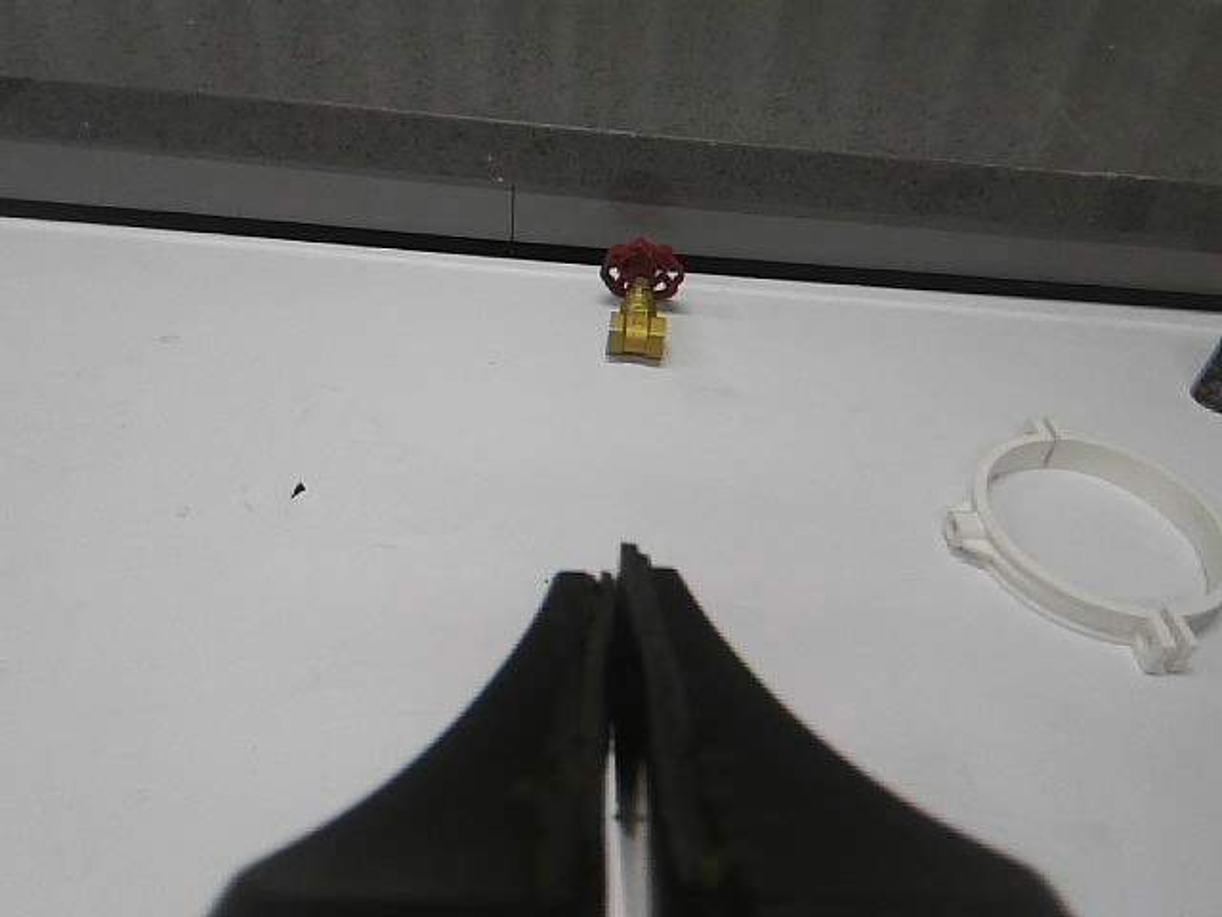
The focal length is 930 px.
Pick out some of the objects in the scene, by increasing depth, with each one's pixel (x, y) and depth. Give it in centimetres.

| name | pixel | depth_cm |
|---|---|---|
| black object | [751, 812] | 6.6 |
| white plastic ring clamp | [1161, 640] | 40.8 |
| brass valve with red handle | [642, 272] | 57.8 |

